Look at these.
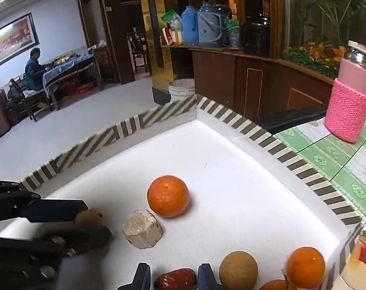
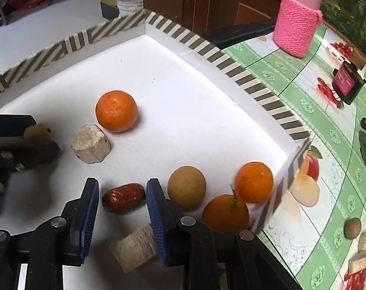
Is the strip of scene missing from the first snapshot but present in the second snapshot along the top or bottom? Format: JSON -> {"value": "bottom"}
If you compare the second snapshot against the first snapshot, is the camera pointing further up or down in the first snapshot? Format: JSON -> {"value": "up"}
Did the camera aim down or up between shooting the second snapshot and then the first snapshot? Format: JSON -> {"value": "up"}
